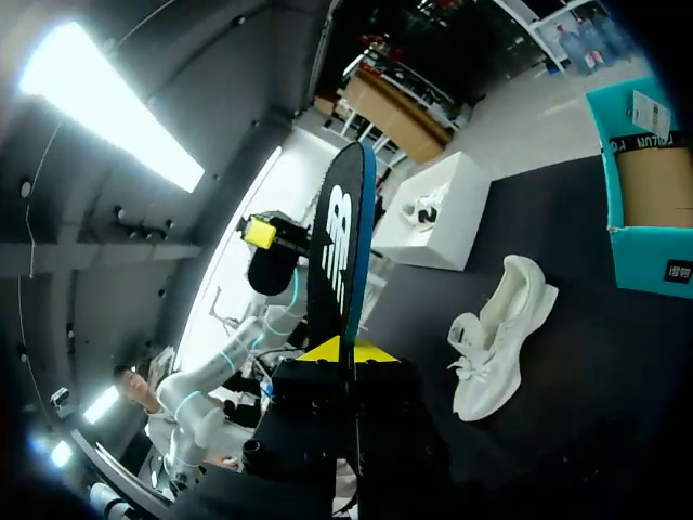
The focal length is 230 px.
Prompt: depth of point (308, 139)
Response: Depth: 462.2 centimeters.

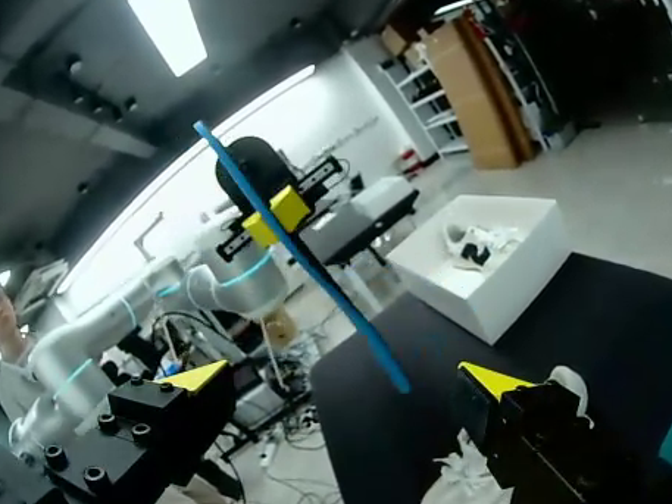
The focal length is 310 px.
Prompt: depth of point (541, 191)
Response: Depth: 220.5 centimeters.

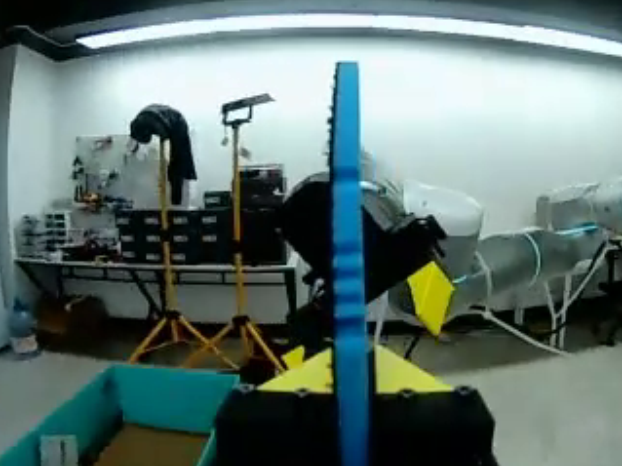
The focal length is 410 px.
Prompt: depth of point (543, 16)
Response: Depth: 261.0 centimeters.

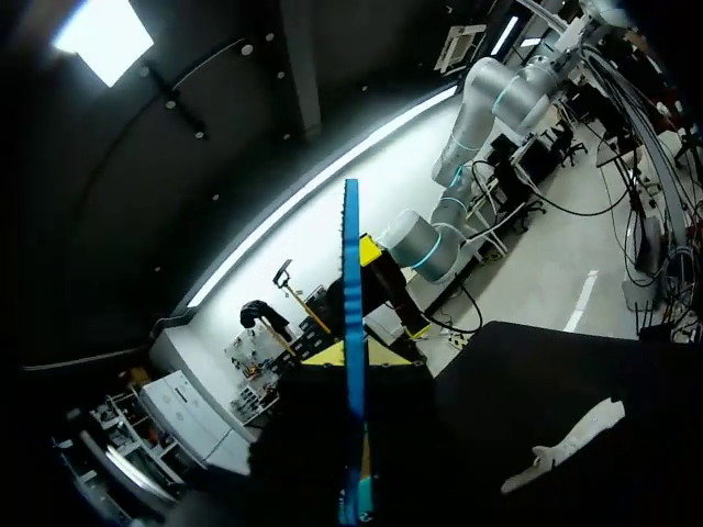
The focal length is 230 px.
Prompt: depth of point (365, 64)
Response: Depth: 258.5 centimeters.

